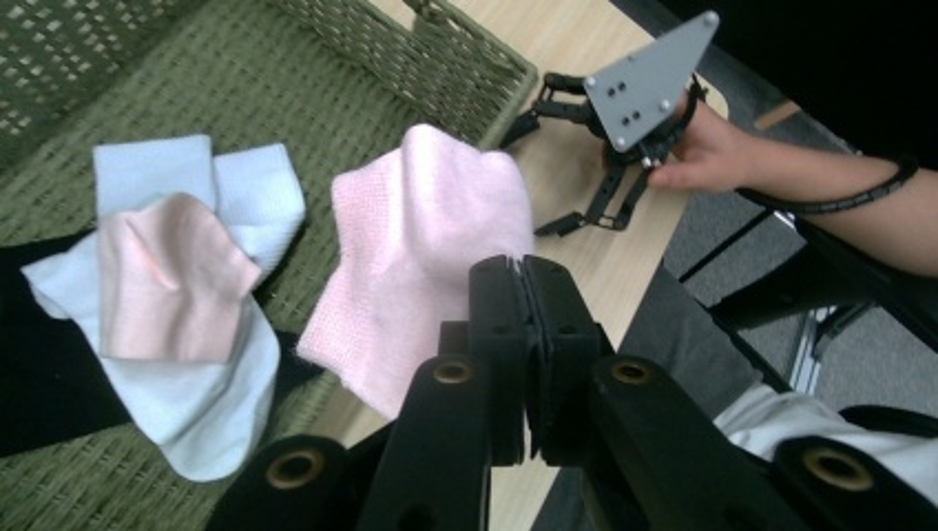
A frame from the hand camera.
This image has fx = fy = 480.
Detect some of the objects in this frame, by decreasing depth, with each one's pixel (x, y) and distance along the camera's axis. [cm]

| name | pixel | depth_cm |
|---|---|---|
| black cloth | [669, 328] | 50.8 |
| black bracelet | [908, 167] | 40.3 |
| green woven basket | [339, 82] | 37.9 |
| white sock | [204, 419] | 27.3 |
| black cloth | [54, 388] | 26.8 |

